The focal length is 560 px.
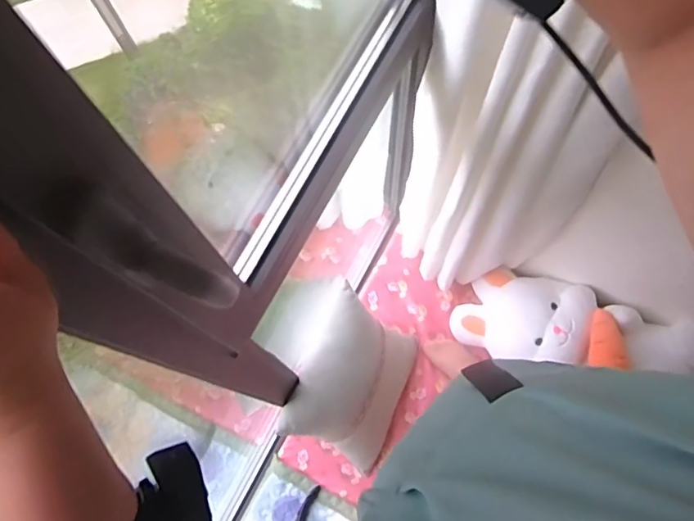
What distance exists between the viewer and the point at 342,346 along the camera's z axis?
129.6cm

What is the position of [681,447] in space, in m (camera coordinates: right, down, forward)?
(0.143, 0.080, 0.240)

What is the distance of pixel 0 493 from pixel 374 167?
4.788ft

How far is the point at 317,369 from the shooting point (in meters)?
1.271

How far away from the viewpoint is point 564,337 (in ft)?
4.397

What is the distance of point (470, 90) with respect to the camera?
0.834 m

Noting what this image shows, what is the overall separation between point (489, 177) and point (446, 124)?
135mm

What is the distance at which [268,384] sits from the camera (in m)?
1.174

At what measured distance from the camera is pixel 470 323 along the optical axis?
148.3 centimetres

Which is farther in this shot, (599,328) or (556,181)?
(599,328)

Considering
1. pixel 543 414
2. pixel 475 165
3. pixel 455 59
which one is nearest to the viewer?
pixel 543 414

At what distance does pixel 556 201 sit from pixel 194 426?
106.0 centimetres

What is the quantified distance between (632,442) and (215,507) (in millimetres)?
1361

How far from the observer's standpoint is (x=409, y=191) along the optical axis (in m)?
1.370

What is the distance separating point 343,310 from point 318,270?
0.328 meters

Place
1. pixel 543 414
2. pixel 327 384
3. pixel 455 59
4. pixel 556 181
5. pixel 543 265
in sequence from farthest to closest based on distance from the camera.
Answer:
pixel 543 265 > pixel 327 384 > pixel 556 181 > pixel 455 59 > pixel 543 414

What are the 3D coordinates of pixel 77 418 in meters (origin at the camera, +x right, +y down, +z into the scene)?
(-0.157, 0.092, 0.326)

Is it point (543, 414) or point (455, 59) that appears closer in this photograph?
point (543, 414)

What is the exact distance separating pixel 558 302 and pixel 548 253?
0.417 feet

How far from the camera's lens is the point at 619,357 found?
1.290 meters

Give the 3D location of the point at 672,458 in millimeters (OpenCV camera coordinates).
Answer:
(140, 85, 240)

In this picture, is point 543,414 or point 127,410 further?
point 127,410

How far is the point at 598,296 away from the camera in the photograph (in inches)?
55.97
